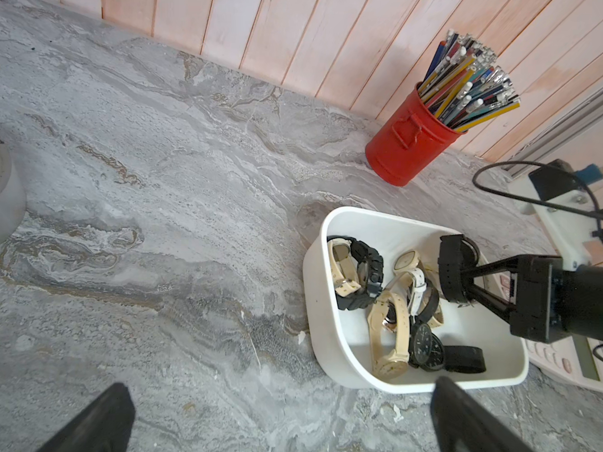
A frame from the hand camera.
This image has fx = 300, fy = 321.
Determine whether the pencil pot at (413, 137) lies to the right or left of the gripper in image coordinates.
right
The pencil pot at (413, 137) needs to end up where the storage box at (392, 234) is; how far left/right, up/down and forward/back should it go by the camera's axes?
left: 0.050 meters, down: 0.122 meters, back: 0.060 meters
